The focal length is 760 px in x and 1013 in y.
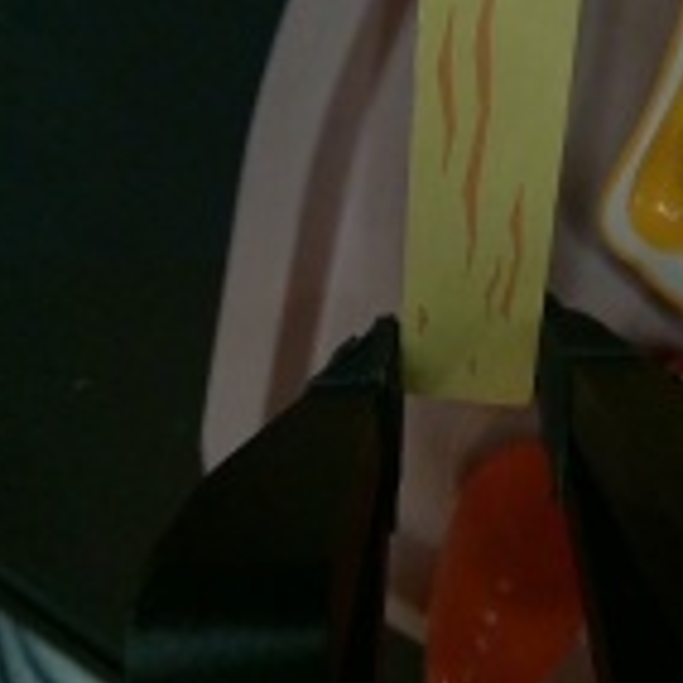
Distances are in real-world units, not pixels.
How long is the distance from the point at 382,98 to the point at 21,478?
13.2 centimetres

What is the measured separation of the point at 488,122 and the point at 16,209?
12.4 centimetres

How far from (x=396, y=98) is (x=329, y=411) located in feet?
0.219

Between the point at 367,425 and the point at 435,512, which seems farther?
the point at 435,512

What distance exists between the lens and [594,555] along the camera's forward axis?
0.370ft

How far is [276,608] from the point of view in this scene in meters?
0.074

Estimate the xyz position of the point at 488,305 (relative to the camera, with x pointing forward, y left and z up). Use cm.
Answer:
(12.6, -2.5, 0.5)

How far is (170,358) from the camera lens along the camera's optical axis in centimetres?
19.1

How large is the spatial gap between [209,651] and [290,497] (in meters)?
0.017

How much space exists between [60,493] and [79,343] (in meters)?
0.037

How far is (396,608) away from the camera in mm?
194

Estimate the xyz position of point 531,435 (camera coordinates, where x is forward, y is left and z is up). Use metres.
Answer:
(0.170, -0.043, -0.016)

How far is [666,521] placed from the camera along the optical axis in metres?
0.077

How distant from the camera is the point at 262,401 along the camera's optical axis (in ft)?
0.604

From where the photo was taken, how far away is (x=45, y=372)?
0.203 metres

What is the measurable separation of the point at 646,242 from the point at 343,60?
6.5 centimetres

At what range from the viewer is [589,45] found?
0.456ft

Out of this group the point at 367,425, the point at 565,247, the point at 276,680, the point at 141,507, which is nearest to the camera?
the point at 276,680

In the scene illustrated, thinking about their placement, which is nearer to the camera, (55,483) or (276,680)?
(276,680)

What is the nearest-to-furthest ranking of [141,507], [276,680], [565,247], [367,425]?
[276,680] < [367,425] < [565,247] < [141,507]

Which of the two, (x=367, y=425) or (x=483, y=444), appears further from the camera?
(x=483, y=444)

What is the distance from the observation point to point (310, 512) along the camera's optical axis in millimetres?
85

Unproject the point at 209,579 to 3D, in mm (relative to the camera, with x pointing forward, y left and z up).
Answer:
(76, 13, -17)
